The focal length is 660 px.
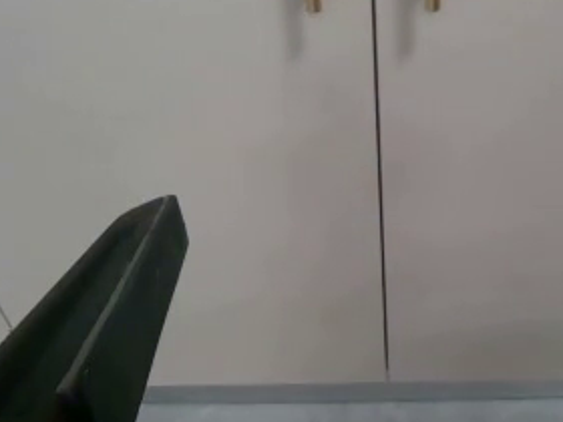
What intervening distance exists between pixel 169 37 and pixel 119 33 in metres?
0.032

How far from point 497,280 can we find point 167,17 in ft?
1.083

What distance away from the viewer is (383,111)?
0.456 meters

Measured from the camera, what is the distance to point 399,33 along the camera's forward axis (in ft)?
1.378

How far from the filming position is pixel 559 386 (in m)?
0.731

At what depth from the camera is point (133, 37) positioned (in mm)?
446

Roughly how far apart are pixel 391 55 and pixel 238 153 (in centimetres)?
13.3

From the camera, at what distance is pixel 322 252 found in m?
0.544

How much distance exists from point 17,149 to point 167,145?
111 mm

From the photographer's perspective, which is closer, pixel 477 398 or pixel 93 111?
pixel 93 111

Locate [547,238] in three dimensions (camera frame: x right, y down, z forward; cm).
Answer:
(21.5, 2.2, 51.2)

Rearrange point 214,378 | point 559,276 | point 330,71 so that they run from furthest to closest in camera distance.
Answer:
point 214,378, point 559,276, point 330,71

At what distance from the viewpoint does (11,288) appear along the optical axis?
60.9 cm

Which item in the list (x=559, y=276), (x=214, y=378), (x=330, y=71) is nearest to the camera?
(x=330, y=71)

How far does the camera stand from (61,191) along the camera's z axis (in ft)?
1.755

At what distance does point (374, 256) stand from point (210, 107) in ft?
0.585

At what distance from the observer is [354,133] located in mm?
470

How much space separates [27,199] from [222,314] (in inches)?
7.26

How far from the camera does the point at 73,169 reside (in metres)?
0.519

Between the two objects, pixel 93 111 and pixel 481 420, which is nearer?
pixel 93 111

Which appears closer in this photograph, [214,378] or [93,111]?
[93,111]

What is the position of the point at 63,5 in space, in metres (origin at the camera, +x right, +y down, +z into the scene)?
(-0.133, -0.127, 0.439)

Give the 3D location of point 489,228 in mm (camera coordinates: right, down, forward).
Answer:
(165, 13, 510)
